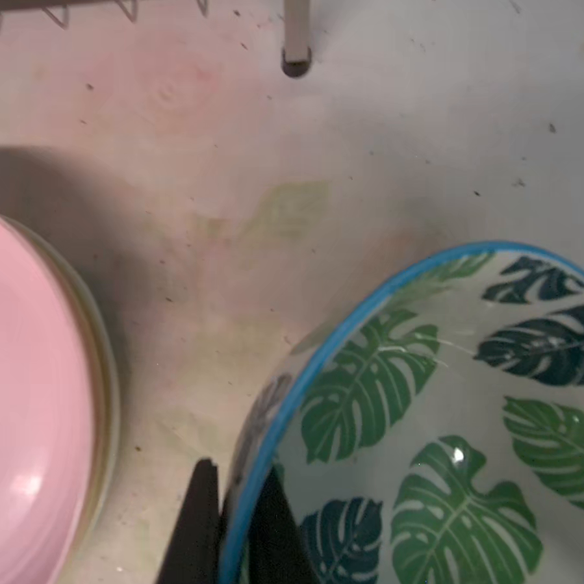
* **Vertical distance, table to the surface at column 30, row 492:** 0.8 inches
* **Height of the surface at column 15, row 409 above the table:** 0.9 inches
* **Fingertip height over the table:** 5.0 inches
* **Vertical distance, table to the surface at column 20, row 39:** 0.0 inches
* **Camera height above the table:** 8.9 inches
